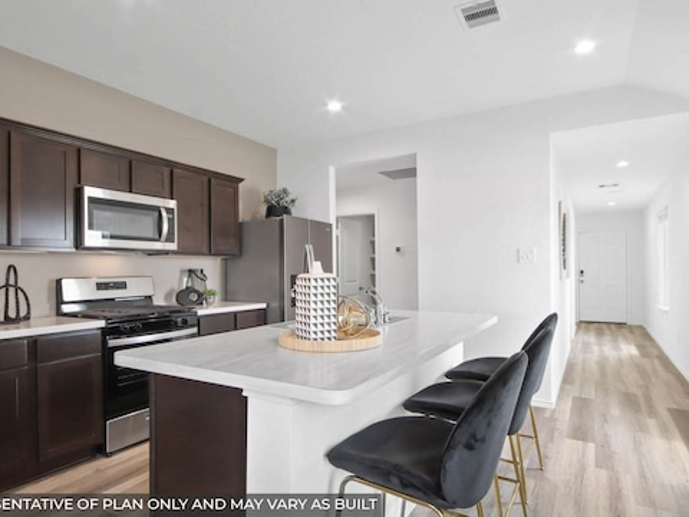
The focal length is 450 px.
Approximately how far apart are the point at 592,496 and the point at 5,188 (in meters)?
3.54

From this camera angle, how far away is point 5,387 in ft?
7.53

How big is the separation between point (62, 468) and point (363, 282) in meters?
5.05

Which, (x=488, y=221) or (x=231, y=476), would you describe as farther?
(x=488, y=221)

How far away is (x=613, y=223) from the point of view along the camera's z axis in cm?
901

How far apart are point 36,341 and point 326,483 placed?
1889mm

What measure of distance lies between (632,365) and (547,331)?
4.40 m

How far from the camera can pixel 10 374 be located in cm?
232

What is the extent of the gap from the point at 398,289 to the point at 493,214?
2897 millimetres

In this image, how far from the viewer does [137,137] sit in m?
3.64

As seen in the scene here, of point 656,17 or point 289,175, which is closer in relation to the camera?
point 656,17

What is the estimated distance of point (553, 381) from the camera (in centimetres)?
368

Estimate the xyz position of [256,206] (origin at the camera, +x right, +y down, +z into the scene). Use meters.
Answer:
(-0.94, -0.56, 4.85)

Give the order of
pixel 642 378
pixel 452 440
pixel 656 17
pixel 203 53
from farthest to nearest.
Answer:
pixel 642 378, pixel 203 53, pixel 656 17, pixel 452 440

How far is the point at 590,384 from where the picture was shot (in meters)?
4.39

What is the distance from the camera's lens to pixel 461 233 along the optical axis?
403cm

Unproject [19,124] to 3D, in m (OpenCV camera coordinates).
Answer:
(-1.87, -0.77, 2.62)

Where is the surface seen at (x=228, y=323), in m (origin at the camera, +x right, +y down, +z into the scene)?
(-0.93, 0.53, 3.68)

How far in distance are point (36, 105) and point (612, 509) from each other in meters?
4.02

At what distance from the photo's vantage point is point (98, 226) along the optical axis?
3016 mm

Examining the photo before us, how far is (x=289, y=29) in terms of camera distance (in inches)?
103

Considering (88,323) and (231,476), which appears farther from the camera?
(88,323)

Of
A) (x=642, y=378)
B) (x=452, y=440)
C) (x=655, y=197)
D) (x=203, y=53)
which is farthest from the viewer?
(x=655, y=197)
